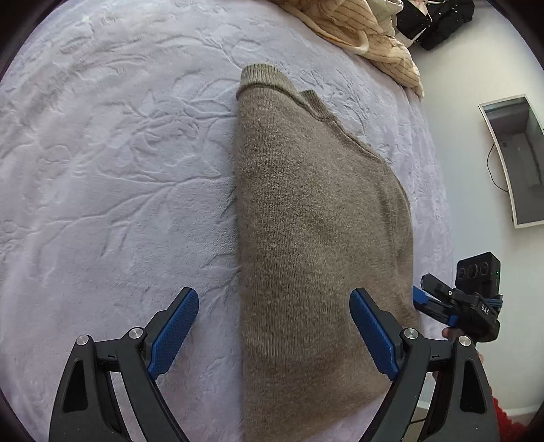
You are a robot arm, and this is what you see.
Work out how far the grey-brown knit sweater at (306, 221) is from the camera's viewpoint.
4.5 inches
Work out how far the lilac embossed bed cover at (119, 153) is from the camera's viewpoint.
3.7 inches
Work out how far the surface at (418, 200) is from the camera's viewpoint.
11.6 inches
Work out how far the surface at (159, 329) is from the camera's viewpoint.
2.8 inches
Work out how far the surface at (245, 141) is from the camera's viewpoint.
4.4 inches
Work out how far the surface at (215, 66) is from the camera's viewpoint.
5.0 inches
